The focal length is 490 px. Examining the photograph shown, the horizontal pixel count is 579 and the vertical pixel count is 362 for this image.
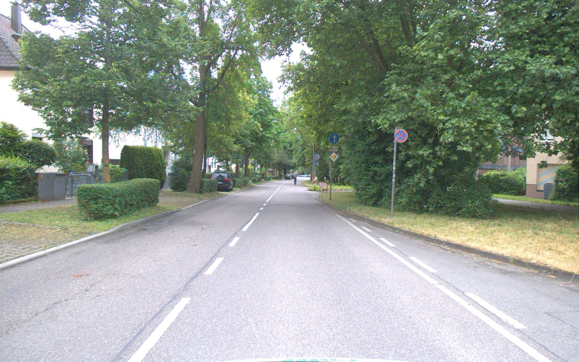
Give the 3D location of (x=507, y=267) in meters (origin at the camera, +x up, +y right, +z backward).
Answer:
(-1.52, 3.81, -8.71)

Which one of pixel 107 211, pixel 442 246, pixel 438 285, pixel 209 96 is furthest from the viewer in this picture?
pixel 209 96

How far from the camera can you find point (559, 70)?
1405 centimetres

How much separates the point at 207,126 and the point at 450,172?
17540 millimetres

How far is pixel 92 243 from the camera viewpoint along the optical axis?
10932 mm

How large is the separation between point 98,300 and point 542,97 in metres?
15.1

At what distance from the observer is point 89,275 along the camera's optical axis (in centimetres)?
753

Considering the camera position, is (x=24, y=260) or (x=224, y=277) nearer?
(x=224, y=277)

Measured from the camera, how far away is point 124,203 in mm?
15407

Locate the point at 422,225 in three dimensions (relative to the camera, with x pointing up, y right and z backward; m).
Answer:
(-1.32, 3.78, -14.28)

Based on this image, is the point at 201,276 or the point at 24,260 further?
the point at 24,260

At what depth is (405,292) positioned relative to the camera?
21.8 feet

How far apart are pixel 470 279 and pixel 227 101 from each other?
2388cm

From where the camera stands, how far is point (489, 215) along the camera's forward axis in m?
17.6

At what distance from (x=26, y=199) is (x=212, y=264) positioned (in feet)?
46.6

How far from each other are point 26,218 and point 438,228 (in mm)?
11312

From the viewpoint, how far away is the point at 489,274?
804 centimetres

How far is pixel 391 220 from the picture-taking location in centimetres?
1596

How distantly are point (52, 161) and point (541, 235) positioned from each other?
18950 millimetres

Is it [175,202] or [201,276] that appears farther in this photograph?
[175,202]

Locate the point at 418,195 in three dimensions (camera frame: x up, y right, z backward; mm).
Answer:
(-606, 4617, -18070)

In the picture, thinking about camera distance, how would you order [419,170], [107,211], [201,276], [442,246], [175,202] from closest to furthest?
[201,276] → [442,246] → [107,211] → [419,170] → [175,202]

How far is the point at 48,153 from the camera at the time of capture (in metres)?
20.4
